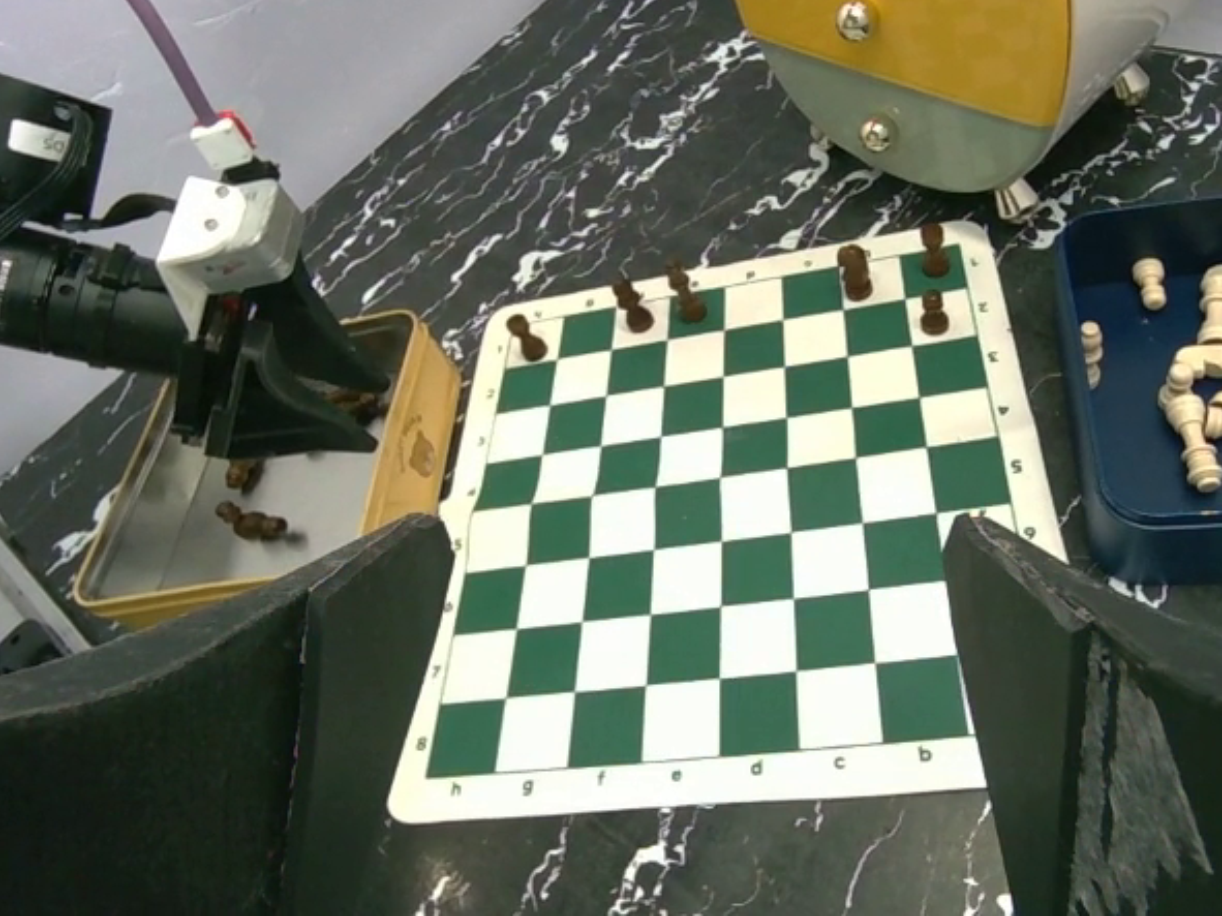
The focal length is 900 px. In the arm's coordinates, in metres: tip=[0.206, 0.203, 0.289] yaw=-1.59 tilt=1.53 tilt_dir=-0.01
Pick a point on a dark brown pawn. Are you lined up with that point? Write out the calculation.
Dark brown pawn: at (532, 342)
Spot straight below the gripper: (895, 870)
Error right in the picture ≈ -0.191 m
Error up in the picture ≈ 0.319 m
Picture right, in the arm's axes = (cos(yaw), sin(yaw)) = (cos(-1.59), sin(-1.59)) = (-0.019, -1.000)
Picture up, in the arm's axes = (-sin(yaw), cos(yaw)) = (1.000, -0.019)
Move = error right · picture right + error up · picture up = -0.191 · (-0.019, -1.000) + 0.319 · (1.000, -0.019) = (0.323, 0.185) m
New position = tip + move = (0.206, 0.203) + (0.323, 0.185) = (0.529, 0.388) m
Length of the move = √(0.323² + 0.185²) = 0.372 m
Lined up (within 0.02 m)? 0.372 ≥ 0.02, so no
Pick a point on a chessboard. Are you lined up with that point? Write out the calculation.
Chessboard: at (745, 424)
Spot straight below the gripper: (895, 870)
Error right in the picture ≈ -0.057 m
Error up in the picture ≈ 0.234 m
Picture right, in the arm's axes = (cos(yaw), sin(yaw)) = (cos(-1.59), sin(-1.59)) = (-0.019, -1.000)
Picture up, in the arm's axes = (-sin(yaw), cos(yaw)) = (1.000, -0.019)
Move = error right · picture right + error up · picture up = -0.057 · (-0.019, -1.000) + 0.234 · (1.000, -0.019) = (0.235, 0.053) m
New position = tip + move = (0.206, 0.203) + (0.235, 0.053) = (0.441, 0.256) m
Length of the move = √(0.235² + 0.053²) = 0.241 m
Lined up (within 0.02 m)? 0.241 ≥ 0.02, so no
